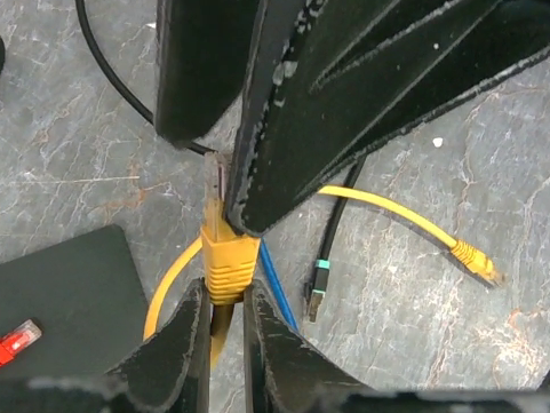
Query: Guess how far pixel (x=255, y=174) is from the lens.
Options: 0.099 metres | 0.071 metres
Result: 0.099 metres
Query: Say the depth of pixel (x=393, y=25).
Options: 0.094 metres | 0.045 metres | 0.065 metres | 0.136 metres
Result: 0.094 metres
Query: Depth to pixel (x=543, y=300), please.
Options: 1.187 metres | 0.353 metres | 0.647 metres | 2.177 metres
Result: 0.353 metres
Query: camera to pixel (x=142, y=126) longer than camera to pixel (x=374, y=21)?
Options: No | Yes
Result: Yes
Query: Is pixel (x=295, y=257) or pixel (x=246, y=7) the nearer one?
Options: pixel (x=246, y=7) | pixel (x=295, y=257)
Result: pixel (x=246, y=7)
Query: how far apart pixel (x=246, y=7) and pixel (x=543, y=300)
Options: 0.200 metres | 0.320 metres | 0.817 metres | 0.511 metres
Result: 0.320 metres
